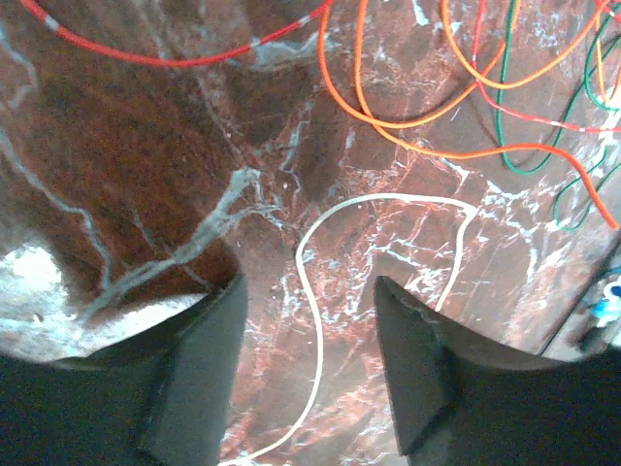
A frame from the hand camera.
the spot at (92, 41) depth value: 9.2 cm
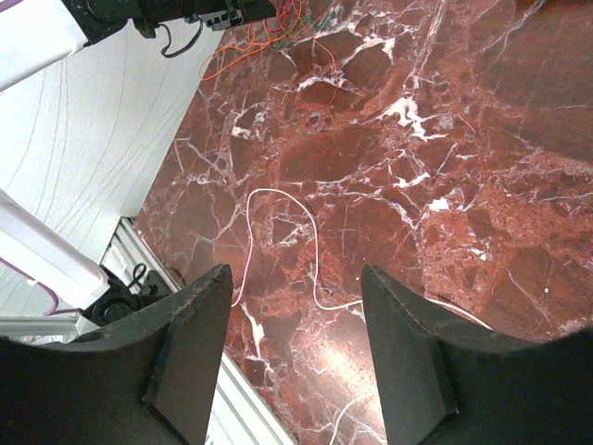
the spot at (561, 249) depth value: 30.7 cm
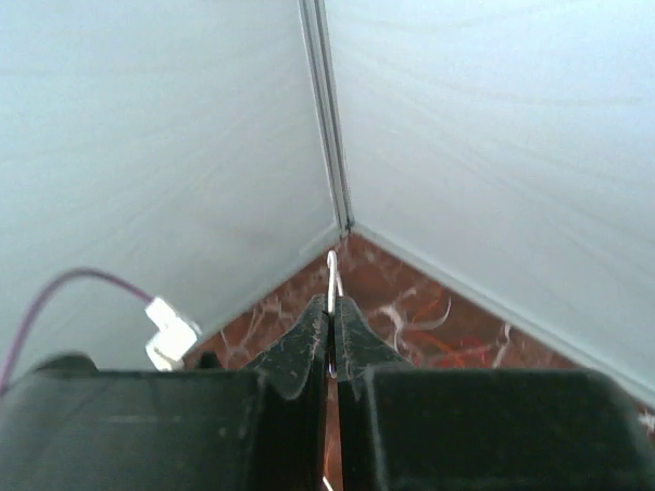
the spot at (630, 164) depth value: 46.9 cm
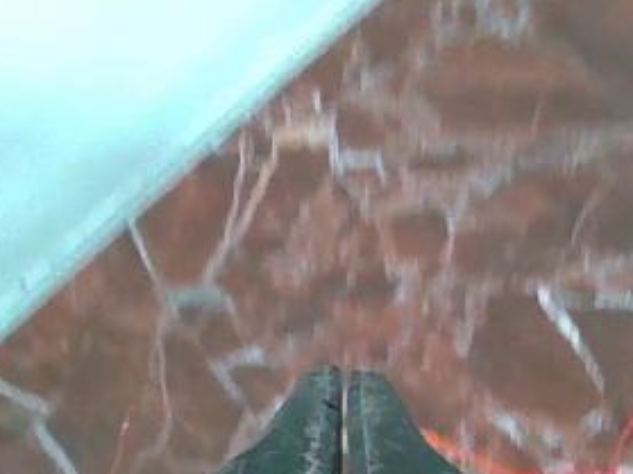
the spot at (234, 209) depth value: 48.7 cm
